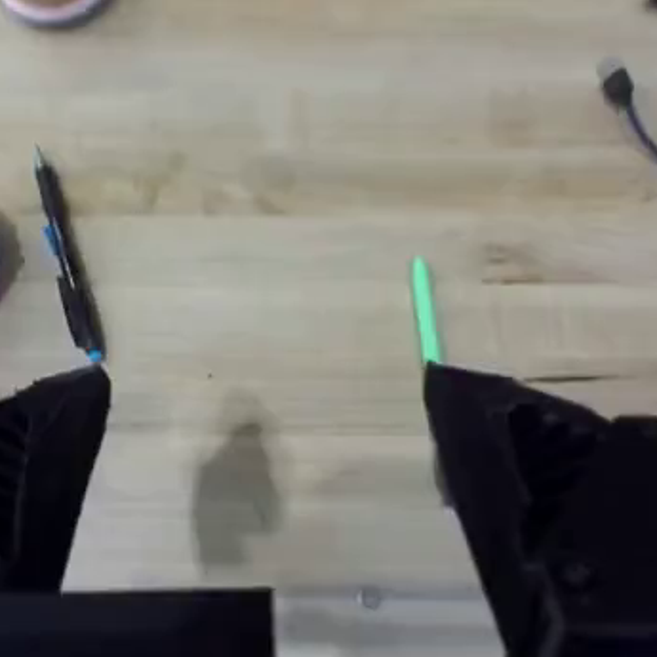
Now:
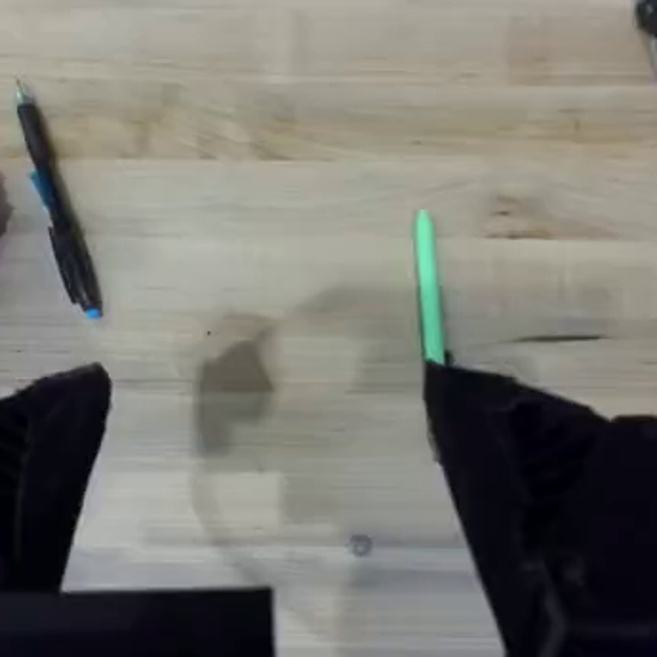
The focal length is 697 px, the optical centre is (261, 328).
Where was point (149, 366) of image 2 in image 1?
[150, 408]
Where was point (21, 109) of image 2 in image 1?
[39, 172]
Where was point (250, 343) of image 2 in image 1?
[252, 386]
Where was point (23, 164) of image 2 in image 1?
[37, 220]
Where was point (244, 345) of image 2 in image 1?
[246, 388]
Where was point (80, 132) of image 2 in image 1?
[93, 194]
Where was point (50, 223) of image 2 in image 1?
[59, 271]
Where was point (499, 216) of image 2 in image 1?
[494, 263]
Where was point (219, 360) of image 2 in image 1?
[221, 403]
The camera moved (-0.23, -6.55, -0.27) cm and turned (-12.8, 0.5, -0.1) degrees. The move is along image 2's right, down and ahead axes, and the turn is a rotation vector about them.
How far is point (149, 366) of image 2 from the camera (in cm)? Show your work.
Match in image 1: (150, 408)
Lens distortion: small
Without the rotation = (150, 408) rotated by (12.8, -0.5, 0.1) degrees = (144, 251)
Parallax in y = 251 - 366 = -115 px
Pixels from centre = 251 - 328 = -77 px
Depth = (focal length * move down - pixels from centre * move ahead) / parallax = (697 * (-6.55) - (-77) * (-0.27)) / (-115) = (-4565.35 - 20.79) / (-115) = -4586.14 / (-115) = 39.9 cm
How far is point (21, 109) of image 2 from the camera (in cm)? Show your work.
Match in image 1: (39, 172)
Lens distortion: small
Without the rotation = (39, 172) rotated by (12.8, -0.5, 0.1) degrees = (14, -4)
Parallax in y = -4 - 109 = -113 px
Pixels from centre = -4 - 328 = -332 px
Depth = (focal length * move down - pixels from centre * move ahead) / parallax = (697 * (-6.55) - (-332) * (-0.27)) / (-113) = (-4565.35 - 89.64) / (-113) = -4654.99 / (-113) = 41.2 cm
